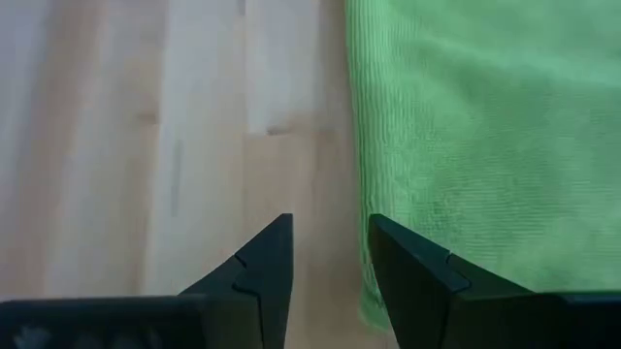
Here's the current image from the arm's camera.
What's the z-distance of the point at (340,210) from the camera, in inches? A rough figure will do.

6 inches.

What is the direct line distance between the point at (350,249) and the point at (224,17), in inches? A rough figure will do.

6 inches.

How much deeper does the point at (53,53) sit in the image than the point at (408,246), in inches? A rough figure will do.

4 inches.

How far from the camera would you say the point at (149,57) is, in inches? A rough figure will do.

7 inches.

